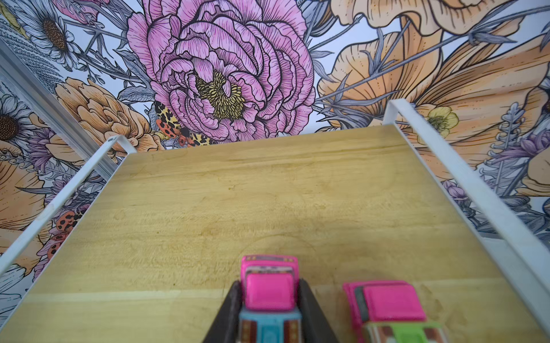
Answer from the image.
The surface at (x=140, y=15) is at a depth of 31.2 centimeters.
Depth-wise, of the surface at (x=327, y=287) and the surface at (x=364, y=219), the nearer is the surface at (x=327, y=287).
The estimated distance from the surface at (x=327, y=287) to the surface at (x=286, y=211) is 5.3 centimeters.
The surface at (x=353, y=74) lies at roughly 29.4 centimeters from the camera.
